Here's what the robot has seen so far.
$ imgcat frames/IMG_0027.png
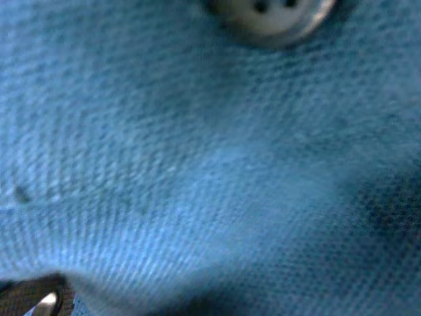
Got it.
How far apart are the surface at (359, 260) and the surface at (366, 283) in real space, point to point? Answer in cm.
Somewhere around 0.6 centimeters.
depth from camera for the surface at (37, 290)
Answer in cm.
About 7.5 centimeters.
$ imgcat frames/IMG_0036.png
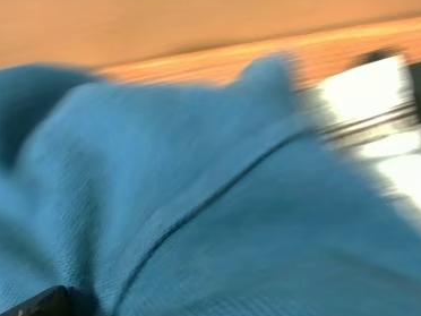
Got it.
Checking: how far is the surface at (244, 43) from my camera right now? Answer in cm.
30.5 centimeters.
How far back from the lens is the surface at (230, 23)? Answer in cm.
It's roughly 28.4 centimeters from the lens.
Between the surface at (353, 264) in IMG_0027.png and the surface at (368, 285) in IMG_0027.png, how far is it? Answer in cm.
About 0.7 centimeters apart.
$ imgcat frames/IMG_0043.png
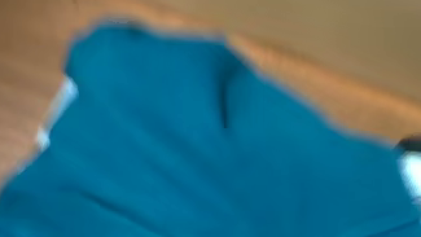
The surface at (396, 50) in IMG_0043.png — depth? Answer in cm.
I'd estimate 31.5 centimeters.
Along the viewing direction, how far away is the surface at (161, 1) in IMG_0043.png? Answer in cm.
The depth is 40.2 centimeters.
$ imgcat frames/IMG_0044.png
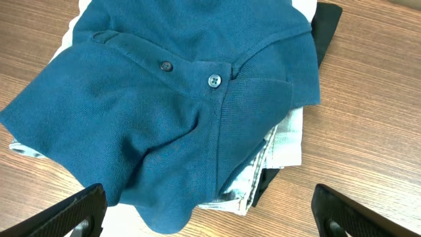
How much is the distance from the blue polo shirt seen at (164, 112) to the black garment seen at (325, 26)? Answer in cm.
Somewhere around 20.8 centimeters.
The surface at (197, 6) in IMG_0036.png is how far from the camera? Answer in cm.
I'd estimate 27.2 centimeters.
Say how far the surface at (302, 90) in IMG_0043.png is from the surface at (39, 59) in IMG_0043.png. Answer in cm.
Somewhere around 23.3 centimeters.
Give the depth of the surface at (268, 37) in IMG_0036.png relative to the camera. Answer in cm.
29.4 centimeters or so.
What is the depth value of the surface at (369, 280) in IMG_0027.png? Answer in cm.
It's 7.3 centimeters away.
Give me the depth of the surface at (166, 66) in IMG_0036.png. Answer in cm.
33.3 centimeters from the camera.
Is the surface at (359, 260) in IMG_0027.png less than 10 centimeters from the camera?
yes
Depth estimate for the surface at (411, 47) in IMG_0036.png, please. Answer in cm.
Roughly 25.1 centimeters from the viewpoint.
